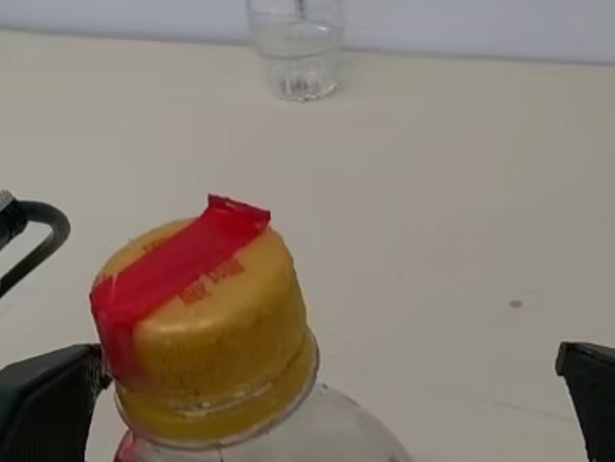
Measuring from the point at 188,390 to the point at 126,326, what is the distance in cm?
1.2

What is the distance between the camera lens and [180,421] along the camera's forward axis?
0.302 feet

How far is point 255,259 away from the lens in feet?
0.302

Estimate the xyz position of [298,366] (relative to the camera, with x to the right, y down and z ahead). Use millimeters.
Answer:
(-1, 20, 97)

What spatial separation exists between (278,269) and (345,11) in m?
0.541

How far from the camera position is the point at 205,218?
0.100 metres

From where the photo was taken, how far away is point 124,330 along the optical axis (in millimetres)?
86

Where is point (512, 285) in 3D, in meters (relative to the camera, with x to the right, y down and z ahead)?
(0.117, 0.032, 0.395)

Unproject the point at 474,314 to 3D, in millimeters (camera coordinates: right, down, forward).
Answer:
(92, 47, 378)

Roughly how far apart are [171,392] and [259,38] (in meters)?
0.525

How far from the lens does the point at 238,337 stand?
8.6 centimetres

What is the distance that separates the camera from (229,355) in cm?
8.6

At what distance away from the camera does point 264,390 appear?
0.304 ft

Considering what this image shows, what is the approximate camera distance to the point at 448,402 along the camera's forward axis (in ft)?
1.079

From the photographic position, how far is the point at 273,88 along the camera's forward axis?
0.603 m
